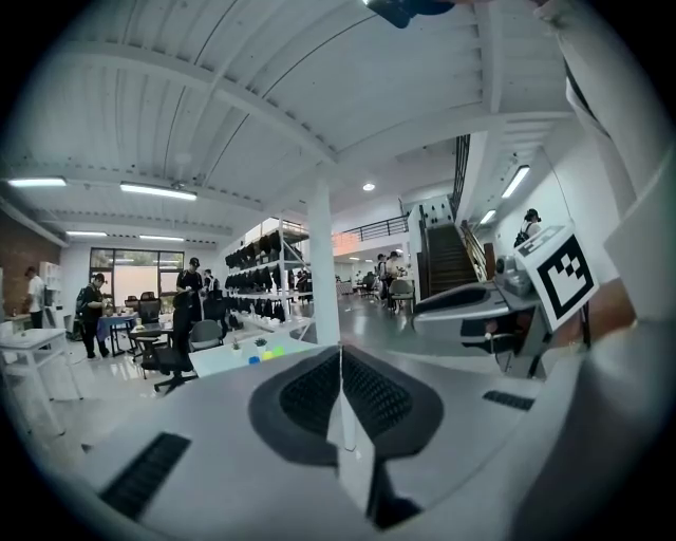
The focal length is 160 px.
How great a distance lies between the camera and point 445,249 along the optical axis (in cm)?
467.8

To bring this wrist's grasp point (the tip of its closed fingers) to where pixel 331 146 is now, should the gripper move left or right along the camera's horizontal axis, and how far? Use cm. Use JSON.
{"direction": "left", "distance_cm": 10.4}

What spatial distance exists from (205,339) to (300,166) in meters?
2.755

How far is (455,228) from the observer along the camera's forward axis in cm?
510.4

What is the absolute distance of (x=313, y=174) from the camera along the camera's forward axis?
2.207 metres

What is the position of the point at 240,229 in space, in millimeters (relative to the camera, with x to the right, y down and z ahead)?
(-2674, -1062, 3875)

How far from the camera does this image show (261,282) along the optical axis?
2.025m

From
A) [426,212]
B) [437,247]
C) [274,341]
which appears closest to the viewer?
[274,341]

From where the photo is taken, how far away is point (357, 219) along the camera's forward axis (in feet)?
23.993

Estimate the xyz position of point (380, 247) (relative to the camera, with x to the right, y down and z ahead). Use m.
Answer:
(1.842, -0.914, 6.758)

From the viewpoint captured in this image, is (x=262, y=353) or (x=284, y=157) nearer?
(x=262, y=353)

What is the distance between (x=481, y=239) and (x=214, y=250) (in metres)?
9.575

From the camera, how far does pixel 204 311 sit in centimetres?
198.3

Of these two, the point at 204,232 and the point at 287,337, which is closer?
the point at 287,337

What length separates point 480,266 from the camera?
10.157ft

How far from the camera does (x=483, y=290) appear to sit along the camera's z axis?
0.489 feet

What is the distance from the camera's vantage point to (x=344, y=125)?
1.465 meters

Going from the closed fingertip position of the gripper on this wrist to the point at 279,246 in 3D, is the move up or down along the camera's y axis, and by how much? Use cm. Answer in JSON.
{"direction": "up", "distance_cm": 31.4}

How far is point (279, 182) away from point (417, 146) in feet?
7.181

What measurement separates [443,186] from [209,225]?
908.0cm

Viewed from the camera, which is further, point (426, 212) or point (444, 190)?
point (426, 212)

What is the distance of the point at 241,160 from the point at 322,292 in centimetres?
218.1

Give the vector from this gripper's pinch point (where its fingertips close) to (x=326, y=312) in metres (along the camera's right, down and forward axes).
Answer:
(-0.159, 0.518, 1.925)

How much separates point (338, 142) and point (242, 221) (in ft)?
10.698

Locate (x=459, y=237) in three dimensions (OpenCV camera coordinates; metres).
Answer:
(4.189, -1.088, 4.656)

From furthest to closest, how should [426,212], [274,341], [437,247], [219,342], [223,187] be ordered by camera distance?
1. [426,212]
2. [437,247]
3. [223,187]
4. [219,342]
5. [274,341]

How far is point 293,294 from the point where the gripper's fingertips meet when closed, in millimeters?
1961
